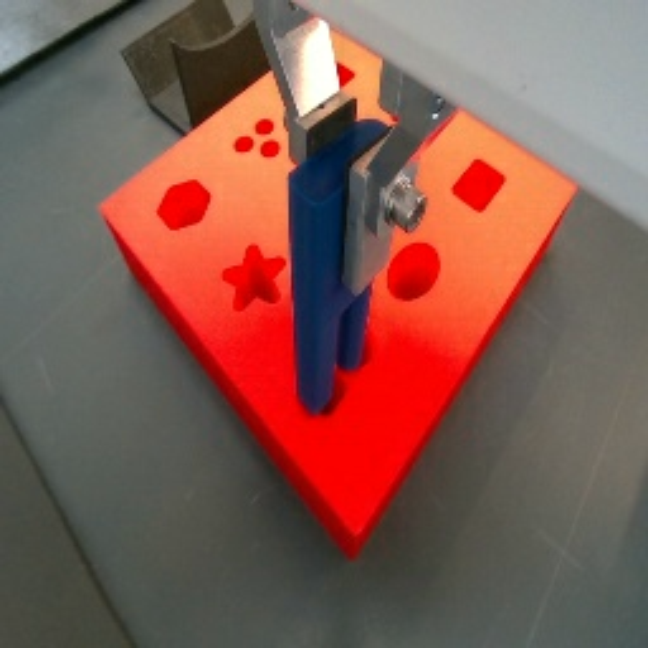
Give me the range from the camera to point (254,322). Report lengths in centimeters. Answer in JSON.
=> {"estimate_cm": 22.2}
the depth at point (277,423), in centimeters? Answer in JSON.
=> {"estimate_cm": 19.7}
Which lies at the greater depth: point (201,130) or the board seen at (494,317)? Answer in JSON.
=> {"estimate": "point (201,130)"}
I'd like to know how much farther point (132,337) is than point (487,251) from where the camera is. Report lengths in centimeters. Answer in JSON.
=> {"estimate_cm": 4.1}
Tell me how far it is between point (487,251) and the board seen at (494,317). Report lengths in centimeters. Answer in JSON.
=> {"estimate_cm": 3.6}
